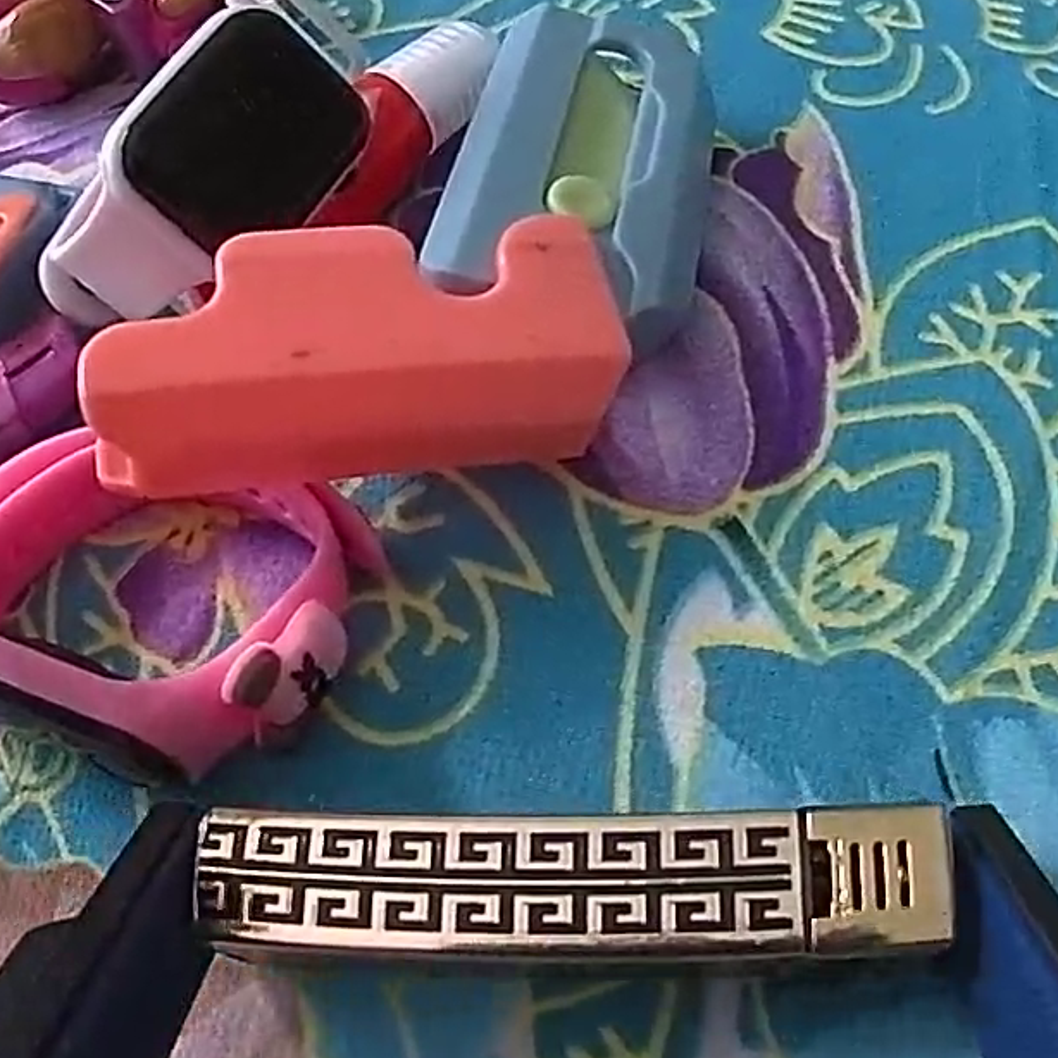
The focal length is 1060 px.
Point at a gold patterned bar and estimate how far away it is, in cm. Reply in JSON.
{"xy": [738, 881], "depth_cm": 10.1}
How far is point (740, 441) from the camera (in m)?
0.149
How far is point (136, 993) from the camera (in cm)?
8.8
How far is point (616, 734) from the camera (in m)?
0.129
